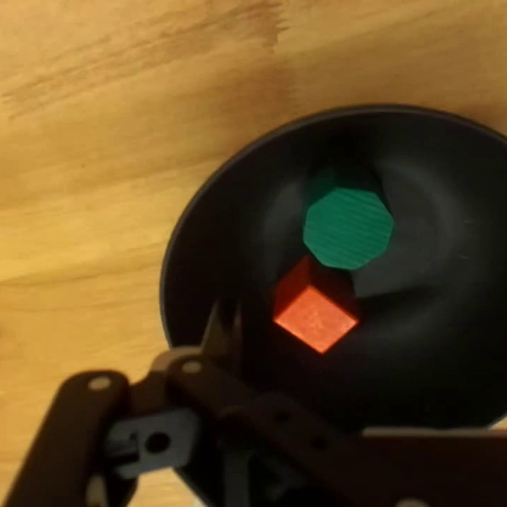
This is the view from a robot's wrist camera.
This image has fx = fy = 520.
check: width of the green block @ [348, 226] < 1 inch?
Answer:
no
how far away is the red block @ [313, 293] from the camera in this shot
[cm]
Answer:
about 24.1 centimetres
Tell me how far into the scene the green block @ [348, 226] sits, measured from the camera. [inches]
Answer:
about 8.6 inches
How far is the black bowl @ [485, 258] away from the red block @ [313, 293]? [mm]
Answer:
about 85 millimetres
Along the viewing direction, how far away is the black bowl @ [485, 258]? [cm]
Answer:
about 24.8 centimetres
